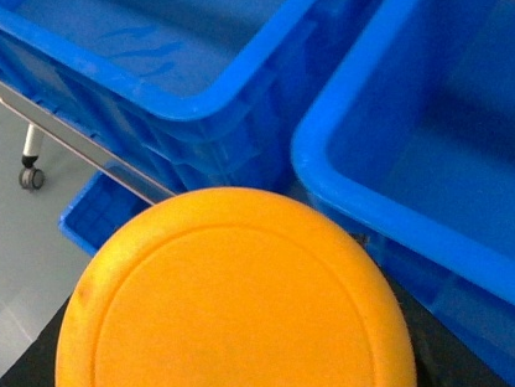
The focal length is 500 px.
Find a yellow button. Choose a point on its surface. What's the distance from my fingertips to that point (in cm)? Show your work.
Where the fingertips would meet: pixel (228, 255), depth ~ 10.1 cm
Yellow button: pixel (238, 315), depth ~ 6.6 cm
Ahead = object depth - fingertip depth = 6.6 - 10.1 = -3.5 cm
Right of the fingertips ~ -0.2 cm
Down from the fingertips ~ 0.0 cm
Straight-line distance = sqrt(ahead**2 + right**2 + down**2) = sqrt((-3.5)**2 + (-0.2)**2 + 0.0**2) = 3.5 cm
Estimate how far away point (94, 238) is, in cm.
96.1
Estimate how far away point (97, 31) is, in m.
0.556
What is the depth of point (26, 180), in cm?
136.7
